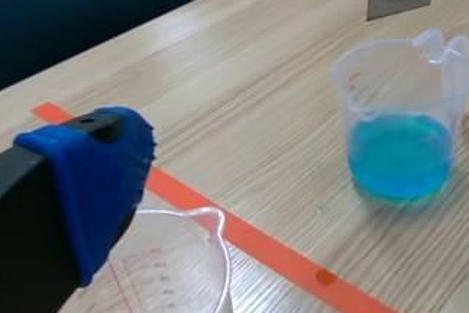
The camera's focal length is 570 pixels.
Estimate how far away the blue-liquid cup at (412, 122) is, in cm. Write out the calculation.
Actual size ≈ 11.2 cm
Opposite edges: (397, 40), (426, 194)
Size in the image = √((426 - 397)² + (194 - 40)²) = 157 px
Depth = focal length × actual size / size in the image = 570 × 11.2 / 157 = 40.7 cm
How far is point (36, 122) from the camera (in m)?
0.518
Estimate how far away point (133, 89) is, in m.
0.555
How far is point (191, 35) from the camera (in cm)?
64.7
